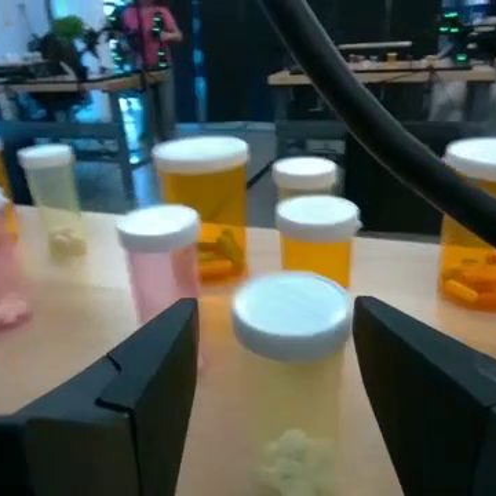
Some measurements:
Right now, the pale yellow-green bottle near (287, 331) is 0.010 m from the gripper tips.
